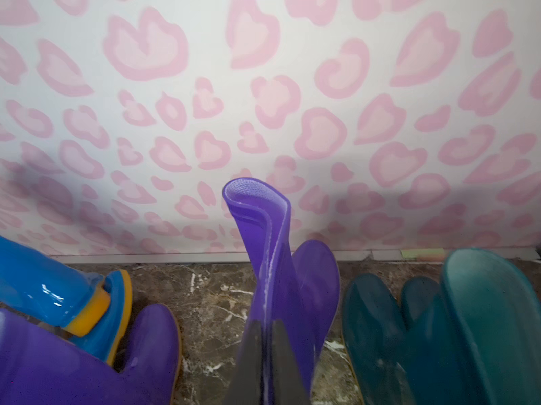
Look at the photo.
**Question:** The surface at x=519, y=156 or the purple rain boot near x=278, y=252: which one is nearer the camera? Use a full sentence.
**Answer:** Comparing the surface at x=519, y=156 with the purple rain boot near x=278, y=252, the nearer to the camera is the purple rain boot near x=278, y=252.

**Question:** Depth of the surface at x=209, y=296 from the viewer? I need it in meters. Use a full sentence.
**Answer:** Along the camera's viewing axis, the surface at x=209, y=296 is 0.440 meters out.

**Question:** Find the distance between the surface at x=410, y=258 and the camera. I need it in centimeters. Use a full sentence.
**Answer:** Relative to the camera, the surface at x=410, y=258 sits at a depth of 44.8 centimeters.

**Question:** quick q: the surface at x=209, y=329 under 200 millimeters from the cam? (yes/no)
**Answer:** no

